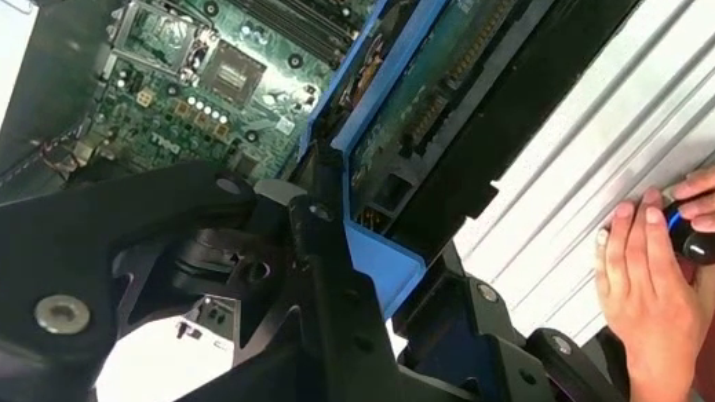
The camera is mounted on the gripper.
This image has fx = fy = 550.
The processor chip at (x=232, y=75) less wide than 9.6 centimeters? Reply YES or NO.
YES

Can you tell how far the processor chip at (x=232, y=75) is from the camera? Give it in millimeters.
The estimated depth of the processor chip at (x=232, y=75) from the camera is 445 millimeters.

